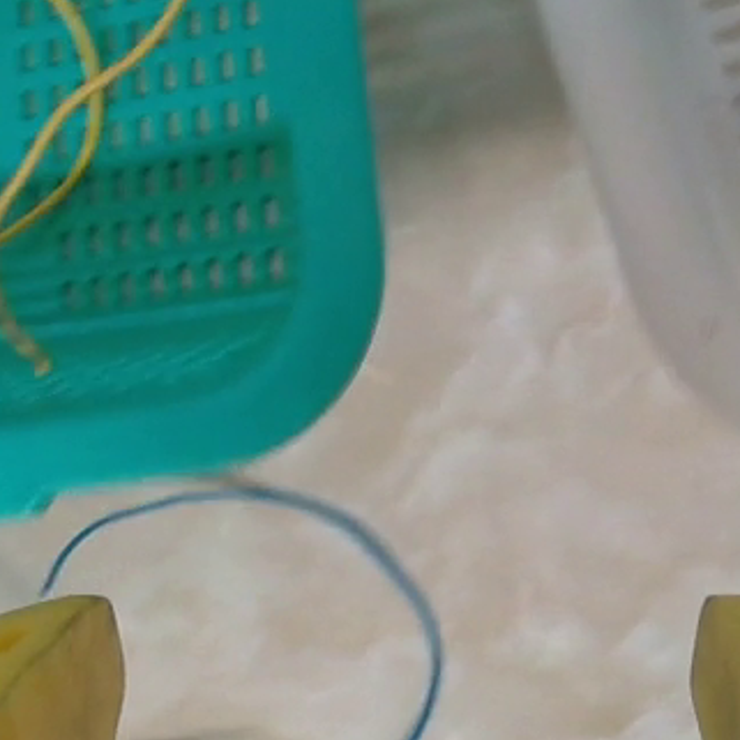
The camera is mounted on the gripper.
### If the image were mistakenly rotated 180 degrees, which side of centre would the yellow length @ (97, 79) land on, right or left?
right

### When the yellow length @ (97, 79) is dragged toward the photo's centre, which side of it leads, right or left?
right

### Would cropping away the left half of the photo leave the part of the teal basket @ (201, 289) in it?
no

